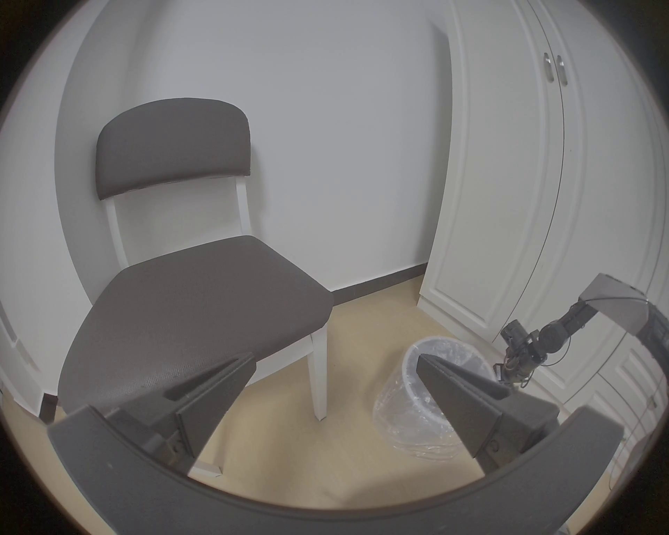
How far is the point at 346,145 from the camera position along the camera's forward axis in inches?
22.40

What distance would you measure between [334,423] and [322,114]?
94.5cm

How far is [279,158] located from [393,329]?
2.577 feet

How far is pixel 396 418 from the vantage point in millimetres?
271

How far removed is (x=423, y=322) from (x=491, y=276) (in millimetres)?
378

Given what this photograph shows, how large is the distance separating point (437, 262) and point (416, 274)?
44.6 cm

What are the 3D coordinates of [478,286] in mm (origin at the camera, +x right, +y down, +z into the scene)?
(532, 67, 561)

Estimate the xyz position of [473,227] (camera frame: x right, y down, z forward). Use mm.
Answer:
(492, -146, 538)

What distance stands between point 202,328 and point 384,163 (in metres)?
0.79

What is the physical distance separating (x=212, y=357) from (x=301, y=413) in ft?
1.48

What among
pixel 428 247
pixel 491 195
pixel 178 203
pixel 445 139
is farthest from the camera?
pixel 428 247

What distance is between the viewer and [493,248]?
485 mm

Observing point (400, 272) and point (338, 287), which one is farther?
point (400, 272)

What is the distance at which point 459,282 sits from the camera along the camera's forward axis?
63.2cm

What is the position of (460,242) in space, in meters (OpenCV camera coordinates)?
(0.475, -0.098, 0.596)

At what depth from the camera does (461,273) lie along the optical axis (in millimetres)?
618

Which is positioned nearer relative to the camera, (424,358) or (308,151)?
(424,358)

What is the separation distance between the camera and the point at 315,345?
24.7 cm

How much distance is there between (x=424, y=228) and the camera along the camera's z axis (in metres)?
0.98

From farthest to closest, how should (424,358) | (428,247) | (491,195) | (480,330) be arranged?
(428,247) → (480,330) → (491,195) → (424,358)

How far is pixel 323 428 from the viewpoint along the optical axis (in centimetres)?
39.5

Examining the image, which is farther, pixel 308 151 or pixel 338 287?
pixel 338 287

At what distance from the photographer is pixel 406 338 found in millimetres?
699
